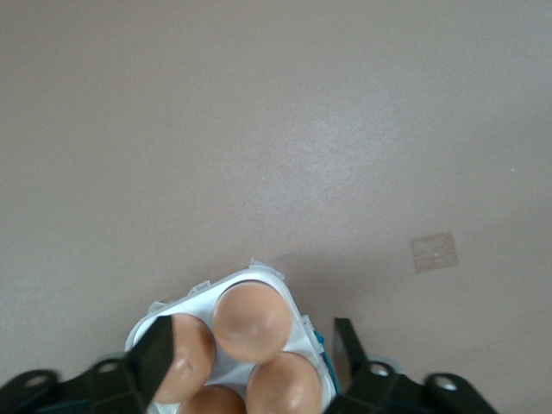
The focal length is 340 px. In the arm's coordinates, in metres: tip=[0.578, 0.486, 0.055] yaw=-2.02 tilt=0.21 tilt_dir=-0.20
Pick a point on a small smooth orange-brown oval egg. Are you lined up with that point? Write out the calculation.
Small smooth orange-brown oval egg: at (252, 314)
Where the gripper would land: (256, 329)
Gap right in the picture ~ -0.002 m
Gap up in the picture ~ 0.007 m
Picture right, in the arm's axes = (cos(yaw), sin(yaw)) = (cos(-2.02), sin(-2.02)) = (-0.434, -0.901)
Picture up, in the arm's axes = (-sin(yaw), cos(yaw)) = (0.901, -0.434)
Move = gap right * picture right + gap up * picture up = -0.002 * (-0.434, -0.901) + 0.007 * (0.901, -0.434) = (0.007, -0.001) m
Target = tip + move = (0.578, 0.486) + (0.007, -0.001) = (0.585, 0.485) m
Distance to move = sqrt(0.007**2 + (-0.001)**2) = 0.007 m
Lined up (within 0.02 m)? 0.007 < 0.02, so yes
